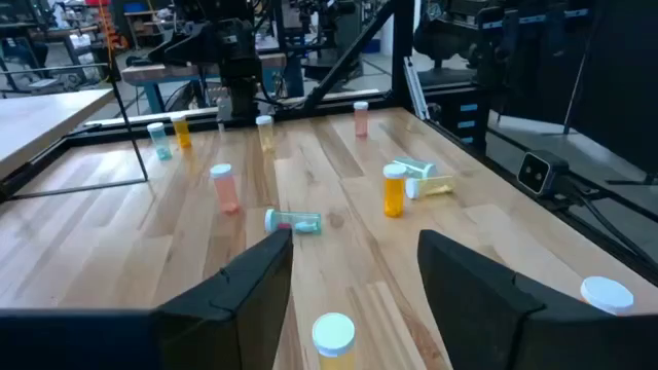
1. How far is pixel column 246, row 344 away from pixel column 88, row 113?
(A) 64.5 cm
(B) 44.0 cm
B
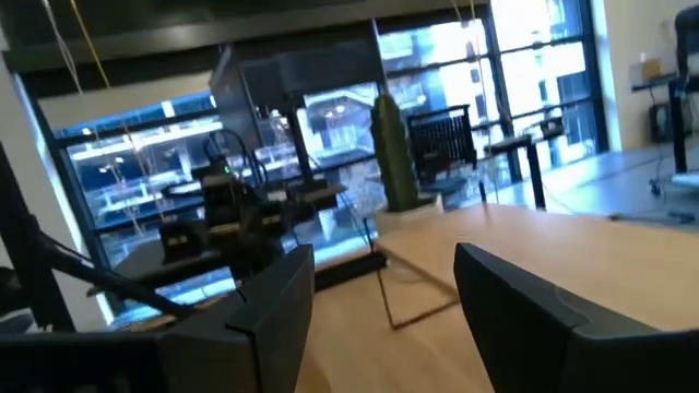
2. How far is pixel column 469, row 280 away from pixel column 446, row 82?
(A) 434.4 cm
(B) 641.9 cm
A
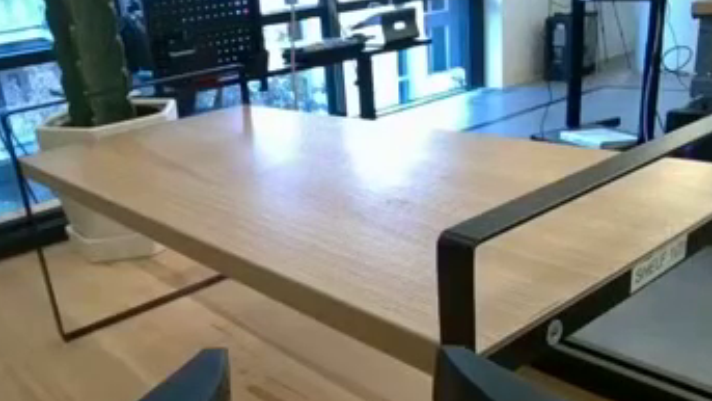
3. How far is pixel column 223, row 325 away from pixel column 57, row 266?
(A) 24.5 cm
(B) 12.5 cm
A
